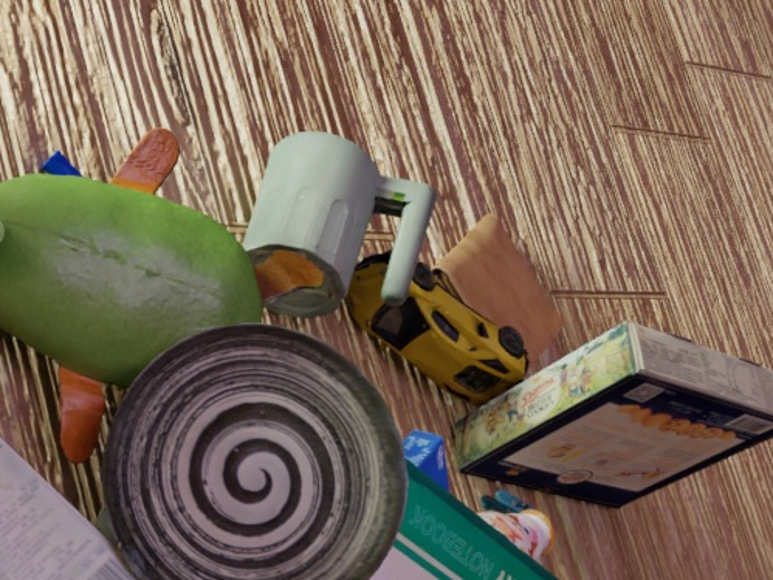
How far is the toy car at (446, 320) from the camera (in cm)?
104.5
